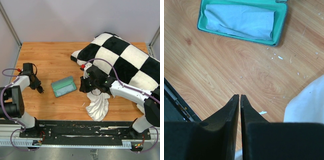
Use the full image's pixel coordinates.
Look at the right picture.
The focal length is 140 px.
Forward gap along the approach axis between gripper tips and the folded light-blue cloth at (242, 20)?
0.156 m along the approach axis.

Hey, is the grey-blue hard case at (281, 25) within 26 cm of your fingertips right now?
yes

